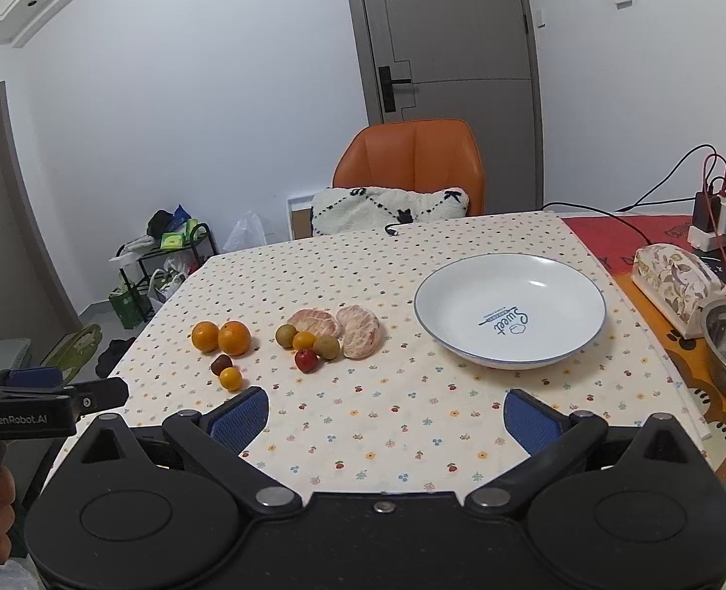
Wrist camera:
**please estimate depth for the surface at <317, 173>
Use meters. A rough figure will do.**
1.8 meters

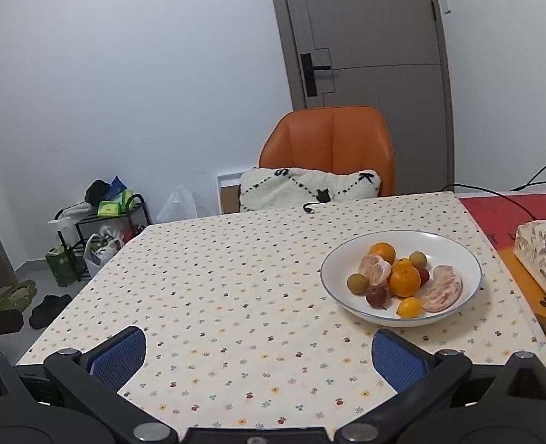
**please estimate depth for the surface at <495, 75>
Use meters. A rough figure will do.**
1.1 meters

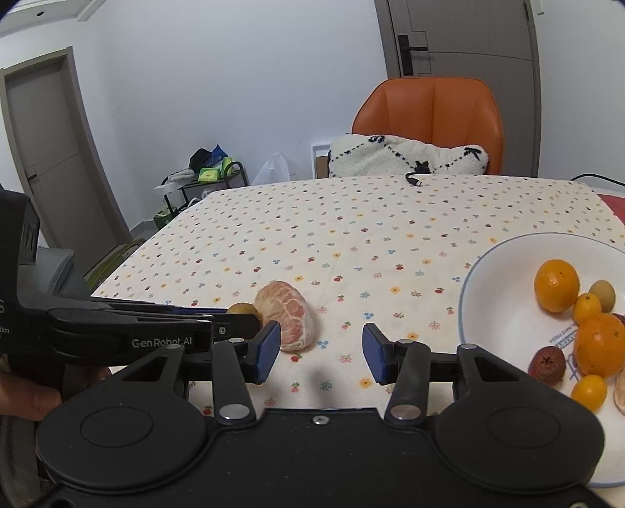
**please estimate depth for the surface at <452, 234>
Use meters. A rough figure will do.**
0.3 meters

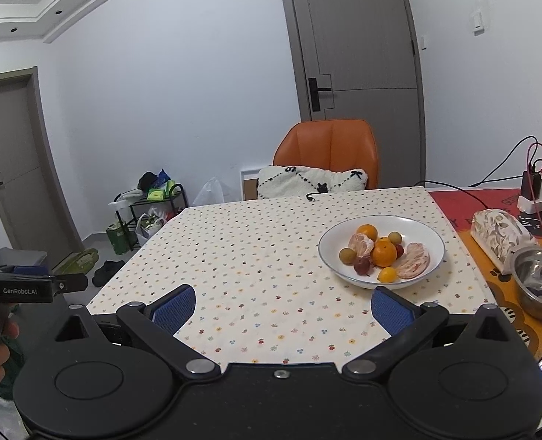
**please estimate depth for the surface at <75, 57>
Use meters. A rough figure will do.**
1.7 meters

